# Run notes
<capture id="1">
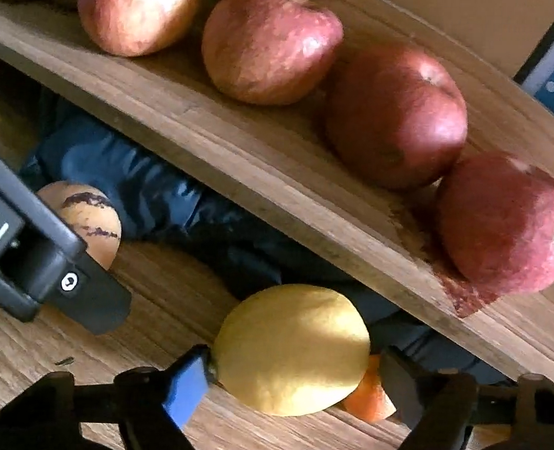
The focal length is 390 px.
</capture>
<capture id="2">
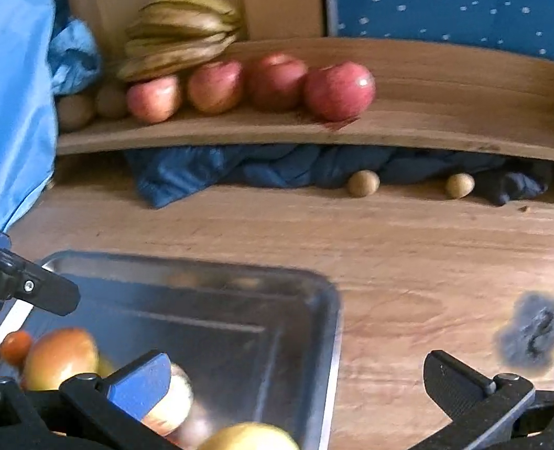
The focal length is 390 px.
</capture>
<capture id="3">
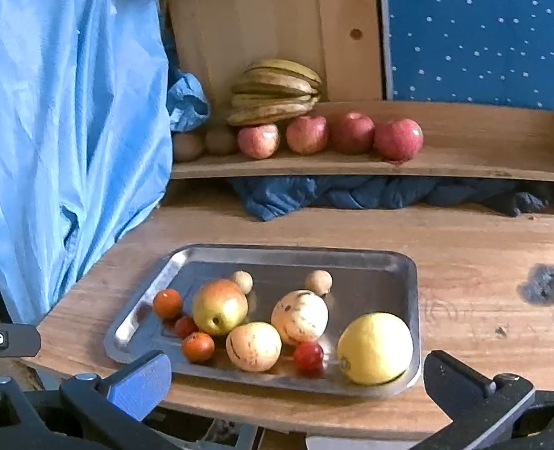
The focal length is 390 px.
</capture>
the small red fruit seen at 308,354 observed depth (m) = 0.317
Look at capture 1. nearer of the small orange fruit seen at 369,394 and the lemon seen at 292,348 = lemon
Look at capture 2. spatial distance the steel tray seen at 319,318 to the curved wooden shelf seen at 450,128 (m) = 0.237
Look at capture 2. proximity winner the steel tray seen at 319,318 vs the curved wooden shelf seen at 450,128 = steel tray
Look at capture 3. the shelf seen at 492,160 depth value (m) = 0.512
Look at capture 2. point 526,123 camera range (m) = 0.363
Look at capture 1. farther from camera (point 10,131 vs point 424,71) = point 10,131
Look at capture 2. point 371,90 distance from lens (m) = 0.372
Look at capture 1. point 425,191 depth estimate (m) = 0.189
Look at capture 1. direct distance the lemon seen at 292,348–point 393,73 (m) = 0.117
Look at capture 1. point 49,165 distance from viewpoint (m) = 0.176
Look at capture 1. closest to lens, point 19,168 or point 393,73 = point 393,73
